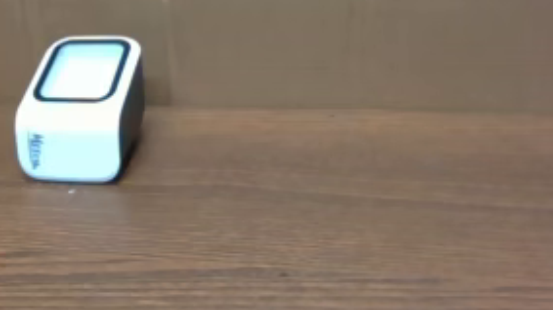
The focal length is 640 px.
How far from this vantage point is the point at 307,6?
0.61 meters

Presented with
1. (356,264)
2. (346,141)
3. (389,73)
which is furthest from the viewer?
(389,73)

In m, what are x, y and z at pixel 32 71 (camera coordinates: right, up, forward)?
(-0.265, 0.091, 0.657)

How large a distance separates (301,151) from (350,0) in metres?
0.15

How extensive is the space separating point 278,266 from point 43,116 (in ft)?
0.75

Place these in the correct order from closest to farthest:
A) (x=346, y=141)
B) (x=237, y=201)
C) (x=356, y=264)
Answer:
(x=356, y=264), (x=237, y=201), (x=346, y=141)

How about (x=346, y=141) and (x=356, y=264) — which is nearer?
(x=356, y=264)

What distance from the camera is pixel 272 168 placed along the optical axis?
0.54 metres

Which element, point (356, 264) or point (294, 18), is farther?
point (294, 18)

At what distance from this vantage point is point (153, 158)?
55.5 cm

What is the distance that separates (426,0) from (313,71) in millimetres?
122

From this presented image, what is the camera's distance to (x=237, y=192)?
50.4 cm

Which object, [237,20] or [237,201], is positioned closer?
[237,201]

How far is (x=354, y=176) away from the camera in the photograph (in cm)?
52.6

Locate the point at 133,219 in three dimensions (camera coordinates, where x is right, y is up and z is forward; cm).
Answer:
(-10.7, -4.8, 46.8)

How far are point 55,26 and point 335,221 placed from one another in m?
0.36

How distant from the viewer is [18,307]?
37.9 centimetres

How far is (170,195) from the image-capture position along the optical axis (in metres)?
0.50

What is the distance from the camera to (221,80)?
0.65 m

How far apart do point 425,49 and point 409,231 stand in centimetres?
22.3

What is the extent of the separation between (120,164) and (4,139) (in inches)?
6.24

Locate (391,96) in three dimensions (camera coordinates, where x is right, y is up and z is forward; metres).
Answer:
(0.110, 0.058, 0.639)

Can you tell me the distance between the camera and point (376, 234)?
1.488 ft
